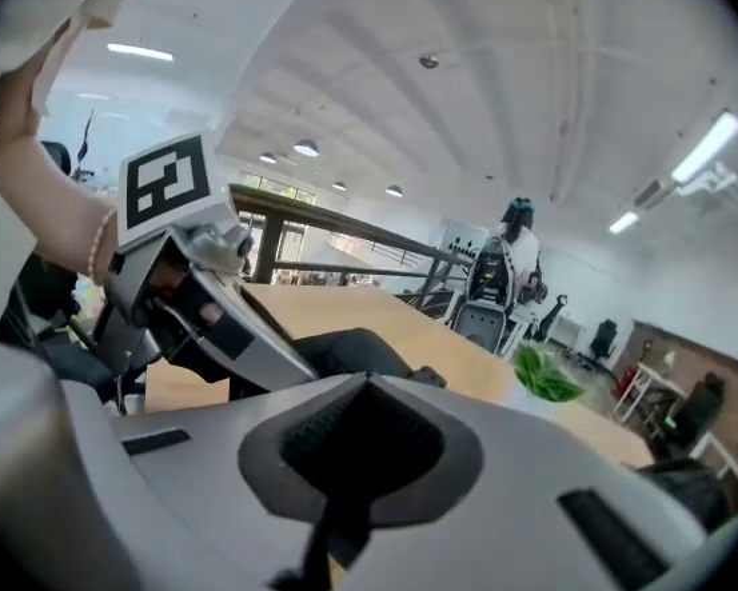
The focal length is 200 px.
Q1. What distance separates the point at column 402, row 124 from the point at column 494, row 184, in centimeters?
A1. Close to 327.9 centimeters.

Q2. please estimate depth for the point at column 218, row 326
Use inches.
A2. Roughly 3.7 inches from the viewpoint.

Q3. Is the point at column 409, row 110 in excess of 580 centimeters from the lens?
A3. no

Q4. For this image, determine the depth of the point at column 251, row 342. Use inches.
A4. The depth is 4.0 inches.

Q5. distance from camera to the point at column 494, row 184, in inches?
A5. About 193.0 inches.

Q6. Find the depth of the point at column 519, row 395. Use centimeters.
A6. Estimated at 27.8 centimeters.

